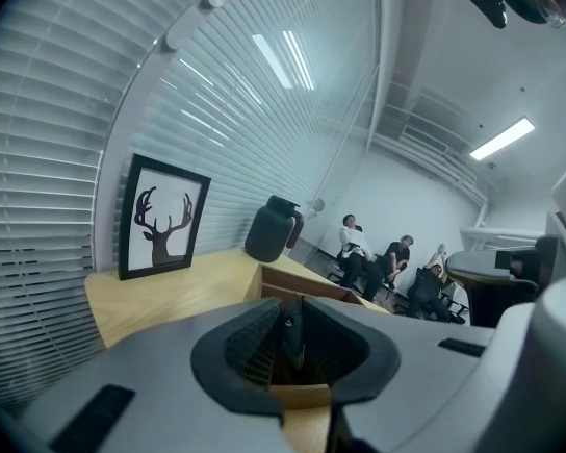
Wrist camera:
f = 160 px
The box vs the spot at (267, 153), which is nearer the lens? (Use NOT_FOUND if it's out of view.)
Answer:
Looks like the box.
Which one is farther, camera-wise: the spot at (426, 244) or the spot at (428, 307)?
Answer:
The spot at (426, 244) lies farther out.
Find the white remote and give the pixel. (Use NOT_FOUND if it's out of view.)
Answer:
NOT_FOUND
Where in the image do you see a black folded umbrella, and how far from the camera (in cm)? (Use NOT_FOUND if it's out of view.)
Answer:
NOT_FOUND
